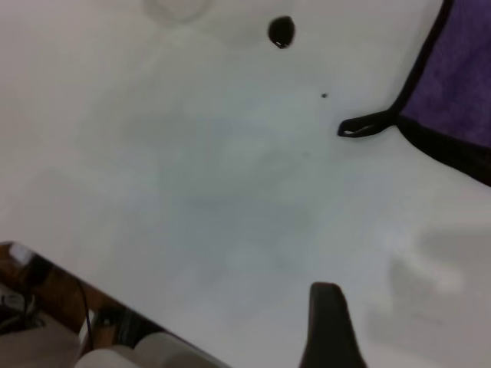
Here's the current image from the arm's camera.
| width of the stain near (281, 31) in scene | 0.026 meters. |
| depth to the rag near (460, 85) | 0.365 meters. |
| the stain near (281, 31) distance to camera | 0.438 meters. |
